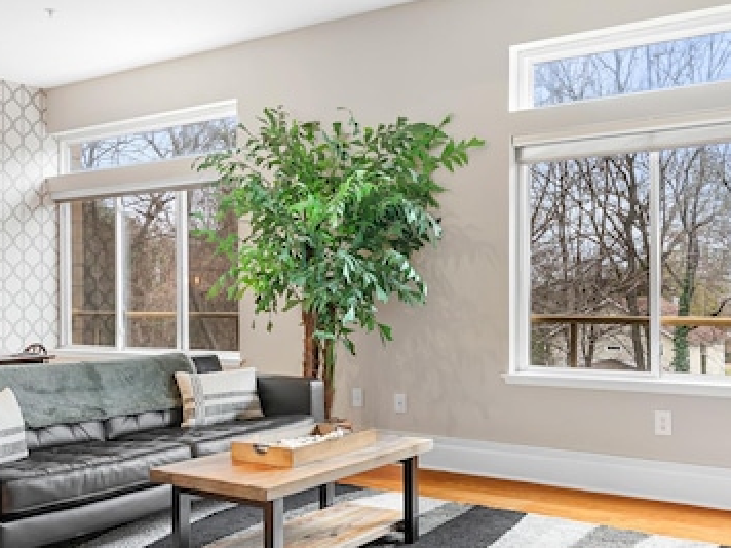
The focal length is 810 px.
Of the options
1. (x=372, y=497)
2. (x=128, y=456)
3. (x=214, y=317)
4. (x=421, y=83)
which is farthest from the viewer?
(x=214, y=317)

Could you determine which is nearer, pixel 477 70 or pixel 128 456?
pixel 128 456

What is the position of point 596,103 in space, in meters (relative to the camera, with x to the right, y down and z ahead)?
(1.30, -0.96, 4.57)

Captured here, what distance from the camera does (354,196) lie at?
4.72 meters

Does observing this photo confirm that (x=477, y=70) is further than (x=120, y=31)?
No

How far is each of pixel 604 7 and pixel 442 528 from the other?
9.71 feet

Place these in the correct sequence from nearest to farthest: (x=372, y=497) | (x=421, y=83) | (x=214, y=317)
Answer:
(x=372, y=497)
(x=421, y=83)
(x=214, y=317)

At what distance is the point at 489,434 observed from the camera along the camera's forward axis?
491 centimetres

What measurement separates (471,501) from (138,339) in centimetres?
378

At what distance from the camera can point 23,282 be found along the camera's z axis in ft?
24.0

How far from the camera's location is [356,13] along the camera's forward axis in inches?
217

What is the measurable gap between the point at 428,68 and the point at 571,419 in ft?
7.77

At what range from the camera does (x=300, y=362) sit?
5825 mm

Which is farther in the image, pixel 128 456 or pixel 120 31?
pixel 120 31

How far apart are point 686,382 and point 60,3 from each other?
4.49 meters

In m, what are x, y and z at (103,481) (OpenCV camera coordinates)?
(-1.09, 0.87, 3.41)

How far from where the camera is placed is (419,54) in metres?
5.27

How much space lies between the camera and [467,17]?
5066mm

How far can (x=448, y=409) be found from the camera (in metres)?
5.08

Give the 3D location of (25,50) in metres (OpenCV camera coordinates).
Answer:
(-2.59, -1.70, 6.37)

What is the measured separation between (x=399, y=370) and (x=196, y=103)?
274cm

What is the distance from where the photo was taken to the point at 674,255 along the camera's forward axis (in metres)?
4.44

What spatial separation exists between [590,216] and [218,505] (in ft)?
8.64
